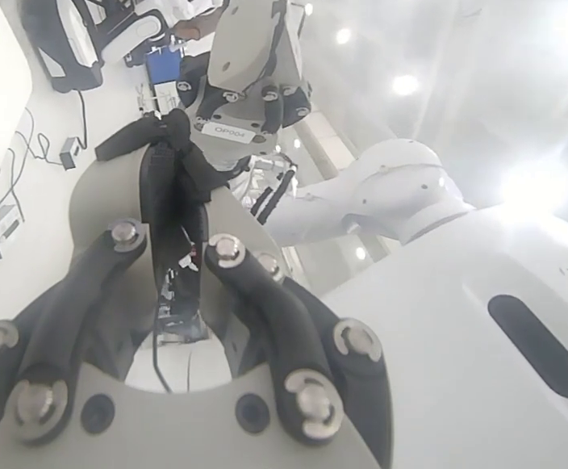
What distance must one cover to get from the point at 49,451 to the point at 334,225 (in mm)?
497

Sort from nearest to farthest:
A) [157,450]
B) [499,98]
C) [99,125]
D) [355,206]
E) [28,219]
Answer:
[157,450]
[355,206]
[28,219]
[99,125]
[499,98]

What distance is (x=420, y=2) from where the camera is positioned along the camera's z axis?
166.34 inches

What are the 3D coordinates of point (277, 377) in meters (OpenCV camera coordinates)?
(-0.003, 0.024, 0.073)

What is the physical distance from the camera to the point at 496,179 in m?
4.502

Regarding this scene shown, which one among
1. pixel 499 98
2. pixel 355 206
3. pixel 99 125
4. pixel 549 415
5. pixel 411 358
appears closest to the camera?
pixel 549 415

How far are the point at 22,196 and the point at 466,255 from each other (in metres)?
1.810

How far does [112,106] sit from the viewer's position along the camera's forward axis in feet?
10.321

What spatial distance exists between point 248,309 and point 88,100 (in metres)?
3.228

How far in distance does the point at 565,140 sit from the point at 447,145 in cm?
108.1

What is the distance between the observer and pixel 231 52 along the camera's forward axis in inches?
6.90

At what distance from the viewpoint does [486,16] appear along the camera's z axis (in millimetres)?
3865

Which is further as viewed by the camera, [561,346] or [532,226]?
[532,226]

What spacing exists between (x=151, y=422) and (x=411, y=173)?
0.486 meters

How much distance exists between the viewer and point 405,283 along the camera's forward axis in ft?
1.292

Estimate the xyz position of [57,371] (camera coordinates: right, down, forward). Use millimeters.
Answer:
(-40, 24, 62)

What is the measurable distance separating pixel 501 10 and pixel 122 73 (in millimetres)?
3844

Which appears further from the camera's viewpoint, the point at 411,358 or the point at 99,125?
the point at 99,125

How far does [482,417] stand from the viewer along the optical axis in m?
0.331

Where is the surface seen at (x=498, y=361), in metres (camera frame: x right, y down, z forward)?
(0.143, 0.082, 0.340)

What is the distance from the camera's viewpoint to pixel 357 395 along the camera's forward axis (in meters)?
0.078

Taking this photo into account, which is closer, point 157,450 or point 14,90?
point 157,450

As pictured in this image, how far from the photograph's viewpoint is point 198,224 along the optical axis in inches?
4.19
